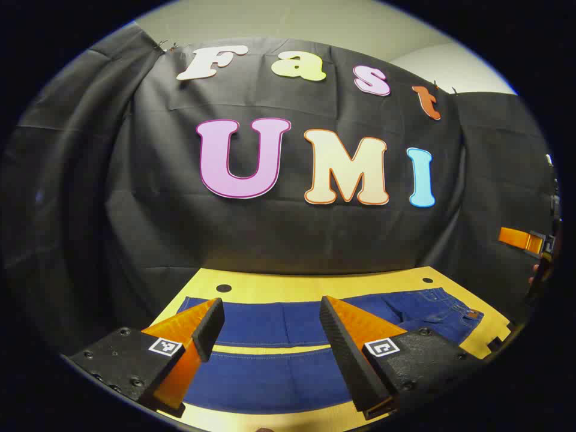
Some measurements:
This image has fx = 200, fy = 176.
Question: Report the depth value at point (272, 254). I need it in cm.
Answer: 68.0

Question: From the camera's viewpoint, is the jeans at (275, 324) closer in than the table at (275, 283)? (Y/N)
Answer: Y

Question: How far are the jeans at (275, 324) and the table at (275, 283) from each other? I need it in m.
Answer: 0.249

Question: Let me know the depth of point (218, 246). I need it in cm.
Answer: 65.0

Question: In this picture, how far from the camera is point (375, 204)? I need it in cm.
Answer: 67.7

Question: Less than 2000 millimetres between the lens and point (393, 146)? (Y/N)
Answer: Y

